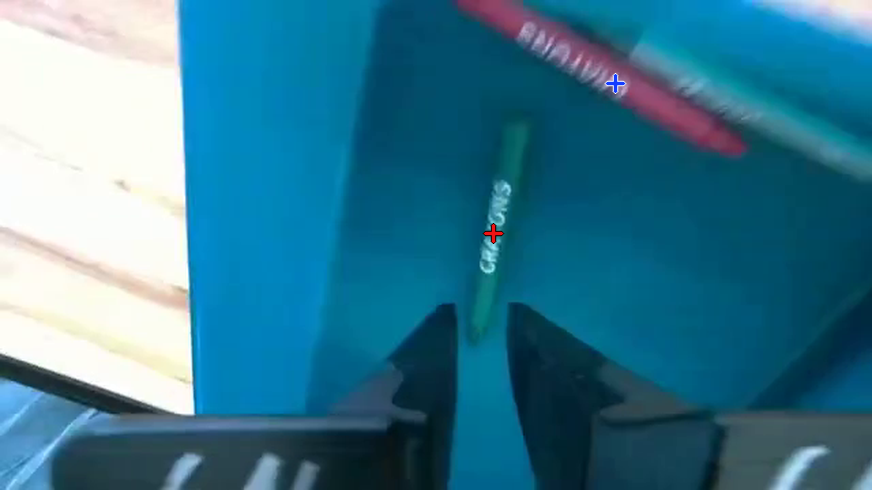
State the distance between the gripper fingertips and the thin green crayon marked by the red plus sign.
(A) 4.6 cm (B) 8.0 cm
(A) 4.6 cm
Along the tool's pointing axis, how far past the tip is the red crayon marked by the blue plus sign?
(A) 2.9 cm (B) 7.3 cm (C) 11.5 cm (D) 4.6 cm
(A) 2.9 cm
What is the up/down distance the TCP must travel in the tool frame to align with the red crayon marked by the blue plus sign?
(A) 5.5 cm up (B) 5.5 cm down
(A) 5.5 cm up
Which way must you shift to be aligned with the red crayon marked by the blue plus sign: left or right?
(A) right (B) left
(A) right
